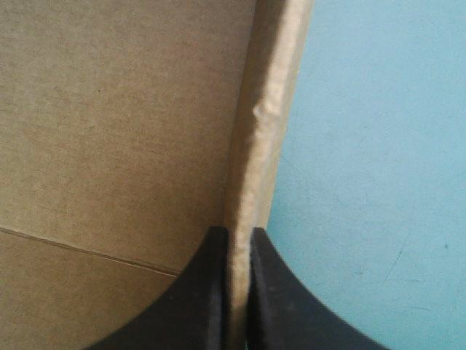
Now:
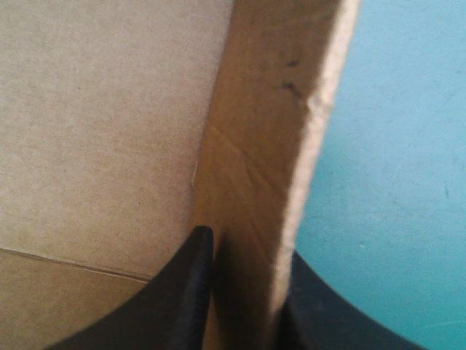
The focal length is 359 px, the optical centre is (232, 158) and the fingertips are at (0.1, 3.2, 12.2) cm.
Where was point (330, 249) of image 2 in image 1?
[300, 229]
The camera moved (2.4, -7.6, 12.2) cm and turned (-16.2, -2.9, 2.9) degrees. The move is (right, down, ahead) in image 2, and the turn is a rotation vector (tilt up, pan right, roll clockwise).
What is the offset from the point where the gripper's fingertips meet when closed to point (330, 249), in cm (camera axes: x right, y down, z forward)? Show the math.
In image 1: (300, 229)
Lens distortion: small
With the camera's turn undone = (300, 229) rotated by (16.2, 2.9, -2.9) degrees = (319, 123)
Disparity in y = 123 − 249 = -126 px
Pixels from centre = 123 − 158 = -35 px
Depth = (focal length × move down − pixels from centre × move ahead) / disparity = (359 × (-7.6) − (-35) × 12.2) / (-126) = (-2728.4 − (-427)) / (-126) = -2301.4 / (-126) = 18.3 cm
Right of the camera = (x − centre x) × depth / focal length = (330 − 232) × 18.3 / 359 = 5.0 cm
Down from the camera = (y − centre y) × depth / focal length = (249 − 158) × 18.3 / 359 = 4.6 cm
Offset = (right, down, depth) − fingertips = (5.0, 4.6, 18.3) − (0.1, 3.2, 12.2) = (4.9, 1.4, 6.1) cm
Would the fingertips close on that exact spot? no
